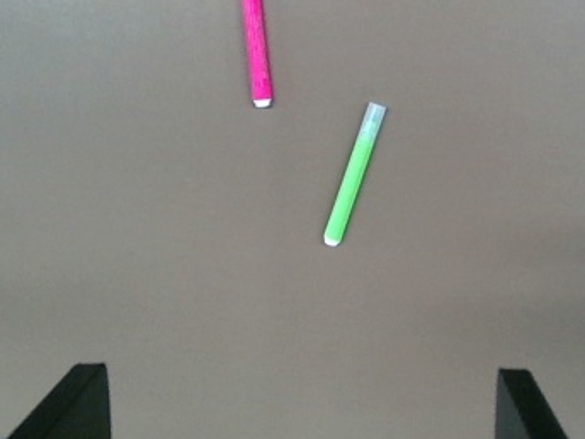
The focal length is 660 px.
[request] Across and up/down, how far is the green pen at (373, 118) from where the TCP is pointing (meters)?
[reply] right by 0.032; up by 0.035
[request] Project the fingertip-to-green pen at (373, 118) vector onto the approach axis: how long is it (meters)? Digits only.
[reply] 0.419
